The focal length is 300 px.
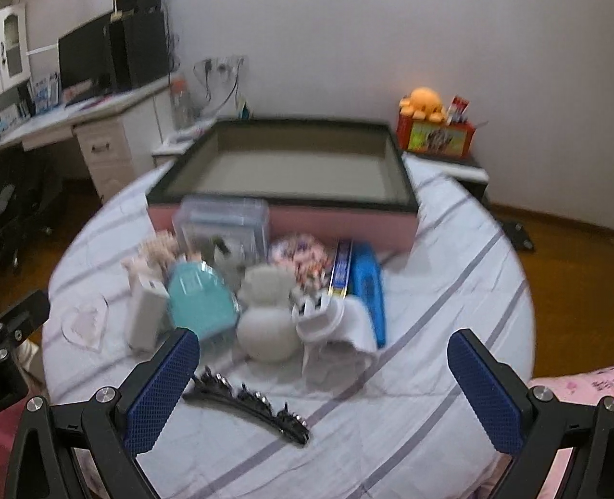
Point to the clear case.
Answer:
(222, 226)

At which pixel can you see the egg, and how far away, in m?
(265, 334), 0.194 m

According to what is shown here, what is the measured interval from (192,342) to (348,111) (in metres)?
1.41

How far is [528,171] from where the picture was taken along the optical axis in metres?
1.30

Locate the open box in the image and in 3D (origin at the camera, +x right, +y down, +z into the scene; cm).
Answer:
[280,207], at (-2.5, -3.9, 27.1)

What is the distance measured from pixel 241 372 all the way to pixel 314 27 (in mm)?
1356

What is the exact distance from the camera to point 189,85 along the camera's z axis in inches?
49.85

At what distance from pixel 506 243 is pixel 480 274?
8.0 cm

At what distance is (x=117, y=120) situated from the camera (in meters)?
0.89

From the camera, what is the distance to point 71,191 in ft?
5.96

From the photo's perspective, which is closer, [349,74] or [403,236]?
[403,236]

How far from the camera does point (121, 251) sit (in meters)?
0.29

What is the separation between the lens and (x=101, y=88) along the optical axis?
1118mm

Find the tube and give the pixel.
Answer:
[369,293]

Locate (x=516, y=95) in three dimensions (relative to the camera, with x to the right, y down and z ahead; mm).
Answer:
(1026, -769, 1050)

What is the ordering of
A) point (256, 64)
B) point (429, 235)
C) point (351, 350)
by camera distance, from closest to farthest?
1. point (351, 350)
2. point (429, 235)
3. point (256, 64)

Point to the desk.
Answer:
(87,111)

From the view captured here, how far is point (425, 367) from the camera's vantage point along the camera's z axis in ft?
0.65

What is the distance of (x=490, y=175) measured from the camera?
1379mm

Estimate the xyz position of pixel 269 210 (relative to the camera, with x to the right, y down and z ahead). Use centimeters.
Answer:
(-3.5, -3.6, 27.3)

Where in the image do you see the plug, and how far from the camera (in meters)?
(320,315), 0.183 meters

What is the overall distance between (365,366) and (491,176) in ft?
5.27

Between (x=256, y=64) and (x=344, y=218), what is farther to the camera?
(x=256, y=64)
